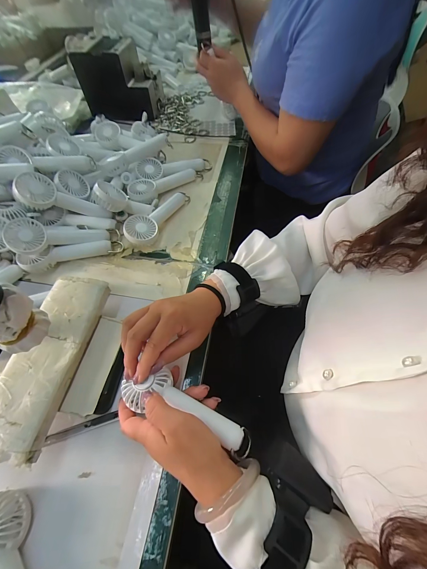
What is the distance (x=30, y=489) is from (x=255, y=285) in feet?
1.156

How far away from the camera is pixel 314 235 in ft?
1.157

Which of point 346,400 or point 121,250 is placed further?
point 121,250

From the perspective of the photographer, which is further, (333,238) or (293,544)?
(333,238)

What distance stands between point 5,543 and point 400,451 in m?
0.350

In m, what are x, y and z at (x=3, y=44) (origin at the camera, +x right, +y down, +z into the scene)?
(-0.819, -0.939, 0.959)

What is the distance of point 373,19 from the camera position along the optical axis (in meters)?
0.366

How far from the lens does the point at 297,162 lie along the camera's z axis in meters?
0.499

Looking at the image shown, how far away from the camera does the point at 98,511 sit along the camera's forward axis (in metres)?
0.256

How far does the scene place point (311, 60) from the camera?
394 mm

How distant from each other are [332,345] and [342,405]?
0.052 metres

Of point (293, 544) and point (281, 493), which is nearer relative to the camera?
point (293, 544)

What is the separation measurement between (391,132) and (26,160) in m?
0.785

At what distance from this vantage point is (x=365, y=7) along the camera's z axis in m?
0.355

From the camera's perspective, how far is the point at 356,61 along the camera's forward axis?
1.281ft

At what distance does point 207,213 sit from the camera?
0.487m

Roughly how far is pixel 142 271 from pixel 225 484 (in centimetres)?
31.0

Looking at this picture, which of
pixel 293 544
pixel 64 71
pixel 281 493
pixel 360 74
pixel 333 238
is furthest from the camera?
pixel 64 71

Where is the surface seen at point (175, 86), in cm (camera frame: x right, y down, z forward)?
(-12.2, -62.9, 77.8)

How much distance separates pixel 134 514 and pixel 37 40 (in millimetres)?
1489

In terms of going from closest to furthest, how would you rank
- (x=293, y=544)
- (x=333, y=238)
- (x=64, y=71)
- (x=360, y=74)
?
1. (x=293, y=544)
2. (x=333, y=238)
3. (x=360, y=74)
4. (x=64, y=71)

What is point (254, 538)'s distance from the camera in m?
0.193

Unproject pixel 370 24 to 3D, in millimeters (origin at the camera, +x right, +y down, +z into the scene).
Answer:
(235, -389, 368)
